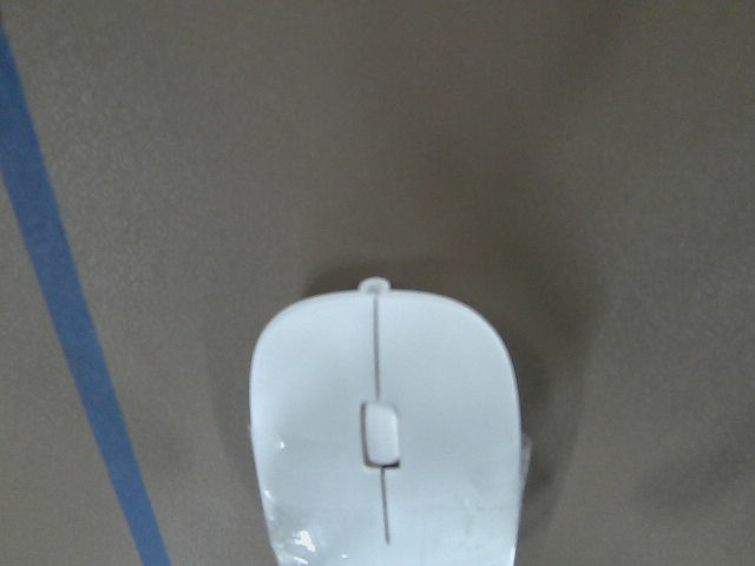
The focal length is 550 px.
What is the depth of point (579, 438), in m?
0.14
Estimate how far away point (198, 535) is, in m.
0.18
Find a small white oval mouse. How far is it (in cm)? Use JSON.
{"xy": [383, 400], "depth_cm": 11.7}
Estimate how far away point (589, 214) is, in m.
0.11
